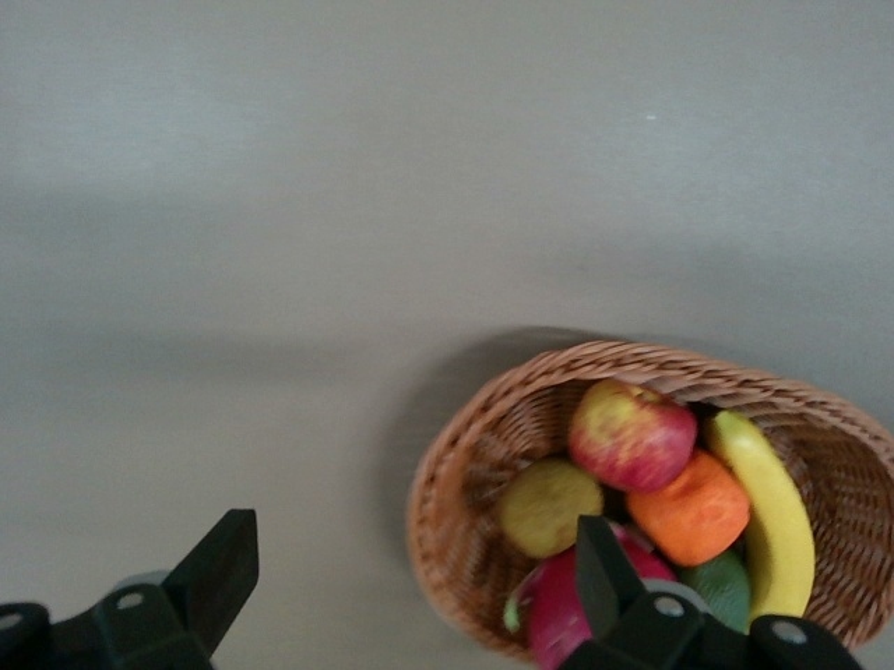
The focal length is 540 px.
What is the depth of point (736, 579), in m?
0.351
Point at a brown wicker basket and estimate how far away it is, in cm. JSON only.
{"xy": [836, 452], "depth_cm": 36.3}
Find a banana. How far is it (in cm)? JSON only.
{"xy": [780, 552], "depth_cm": 35.2}
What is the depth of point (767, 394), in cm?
32.4
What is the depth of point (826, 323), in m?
0.380
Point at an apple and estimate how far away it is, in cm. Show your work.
Position in the image: (632, 436)
Edge pixels: (572, 416), (688, 459)
Size in pixels = √((688 - 572)² + (459 - 416)²) = 124 px
Real size ≈ 7.3 cm
Depth = focal length × real size / size in pixels = 540 × 7.3 / 124 = 31.8 cm
